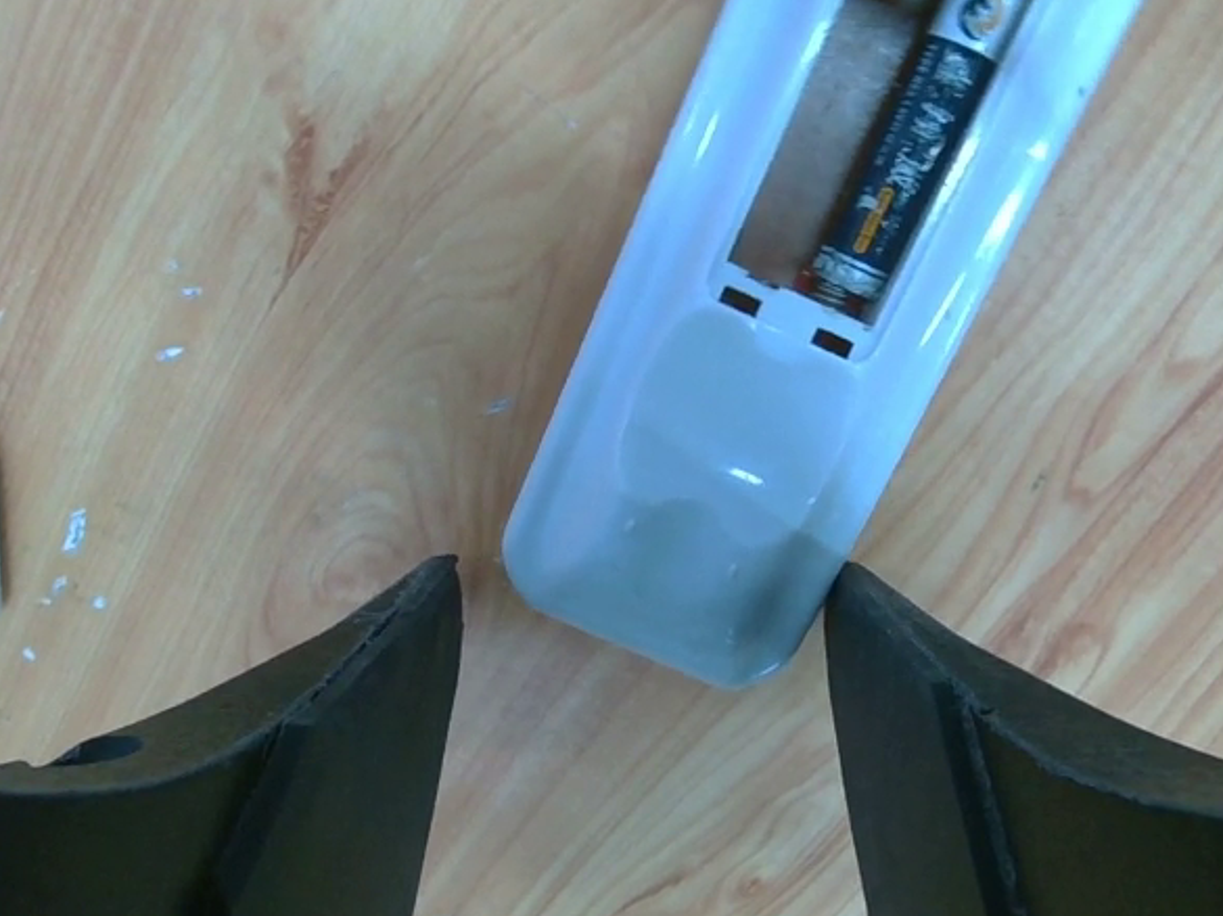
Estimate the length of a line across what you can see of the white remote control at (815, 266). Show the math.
True size: about 4.8 cm
Edge pixels: (651, 178), (960, 344)
Size in the image = sqrt((960 - 651)^2 + (344 - 178)^2) = 351 px
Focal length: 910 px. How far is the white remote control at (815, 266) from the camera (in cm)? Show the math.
Distance = focal length * true size / size in the image = 910 * 4.8 / 351 = 12.4 cm
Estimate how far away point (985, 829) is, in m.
0.081
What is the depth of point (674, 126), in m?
0.122
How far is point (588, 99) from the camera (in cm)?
13.4
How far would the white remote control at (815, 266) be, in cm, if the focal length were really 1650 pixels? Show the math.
Distance = focal length * true size / size in the image = 1650 * 4.8 / 351 = 22.6 cm
